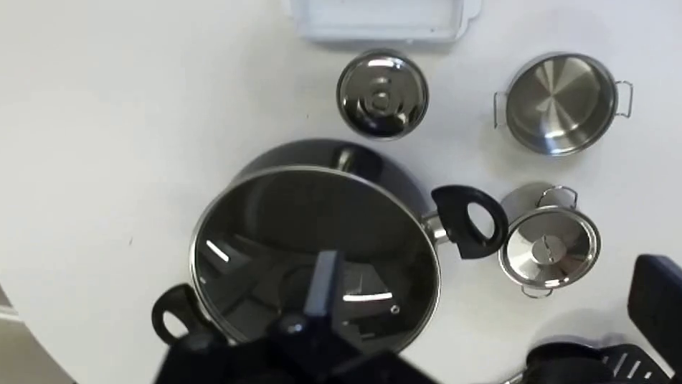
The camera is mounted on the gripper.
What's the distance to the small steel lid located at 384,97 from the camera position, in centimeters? 52.9 centimeters.
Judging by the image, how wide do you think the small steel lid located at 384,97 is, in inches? 3.6 inches.
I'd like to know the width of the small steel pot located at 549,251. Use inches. 3.7 inches.
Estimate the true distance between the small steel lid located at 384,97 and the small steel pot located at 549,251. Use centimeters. 22.9 centimeters.
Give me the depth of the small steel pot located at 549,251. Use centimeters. 53.4 centimeters.
